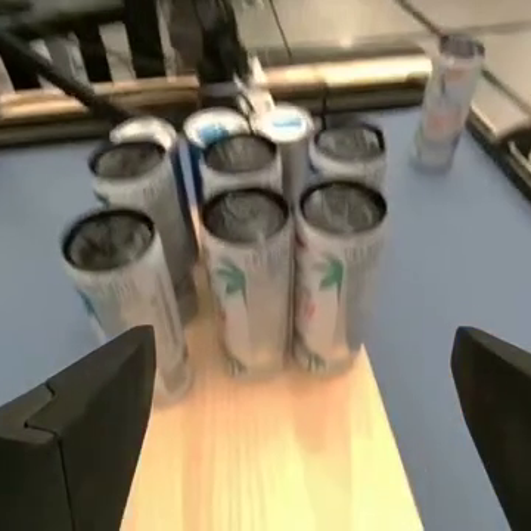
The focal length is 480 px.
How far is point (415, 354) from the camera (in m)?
0.459
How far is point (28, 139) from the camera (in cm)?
71.5
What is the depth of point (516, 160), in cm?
65.1
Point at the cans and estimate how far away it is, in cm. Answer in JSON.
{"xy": [229, 235], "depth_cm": 28.1}
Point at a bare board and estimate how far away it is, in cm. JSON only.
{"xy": [260, 457], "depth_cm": 34.8}
